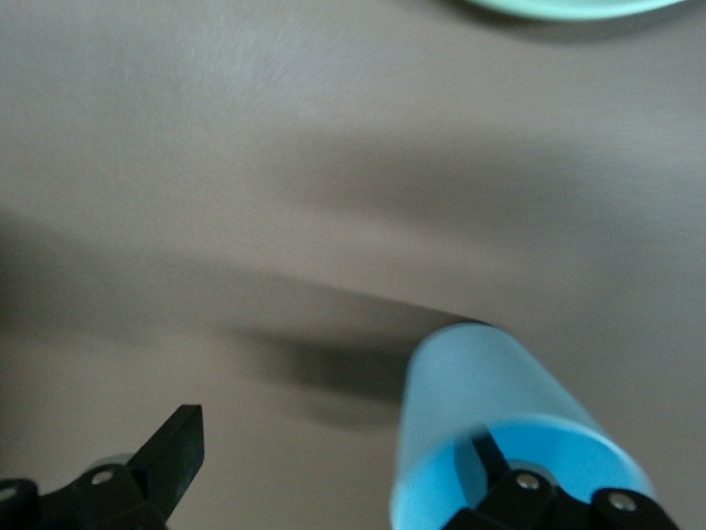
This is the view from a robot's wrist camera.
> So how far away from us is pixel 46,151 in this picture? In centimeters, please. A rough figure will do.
18cm.
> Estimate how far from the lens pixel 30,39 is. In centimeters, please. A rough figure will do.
17cm.
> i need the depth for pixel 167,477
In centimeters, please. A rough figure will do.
12cm.
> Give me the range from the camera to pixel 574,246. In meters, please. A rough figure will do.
0.18m.
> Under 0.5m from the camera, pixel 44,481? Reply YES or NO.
YES.
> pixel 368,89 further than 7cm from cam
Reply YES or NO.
YES.
